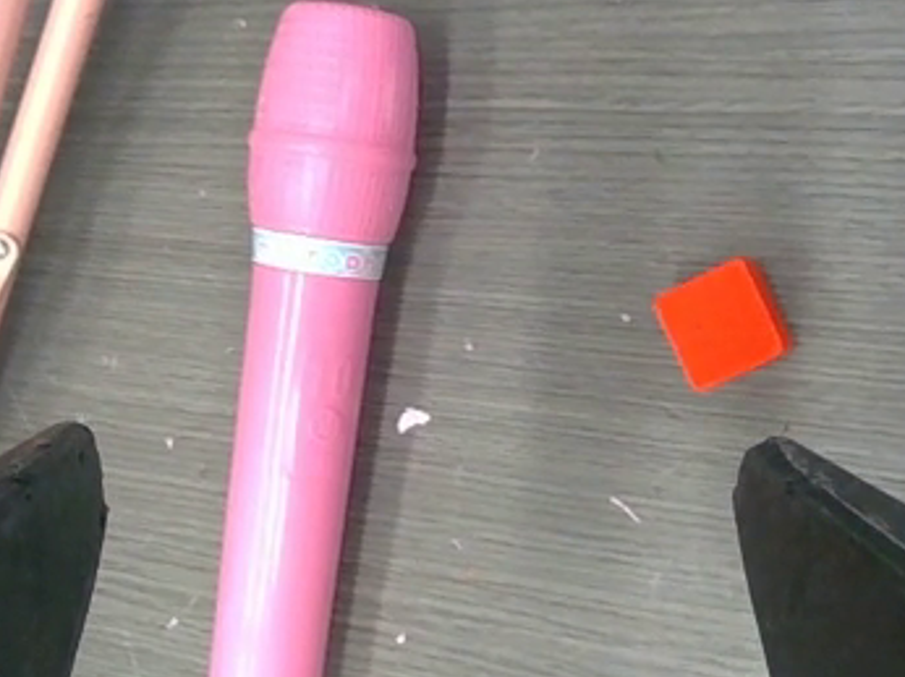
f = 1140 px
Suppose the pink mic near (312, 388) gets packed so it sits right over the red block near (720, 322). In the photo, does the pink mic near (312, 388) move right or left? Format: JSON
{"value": "right"}
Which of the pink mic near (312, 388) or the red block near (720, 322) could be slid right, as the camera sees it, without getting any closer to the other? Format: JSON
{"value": "the red block"}
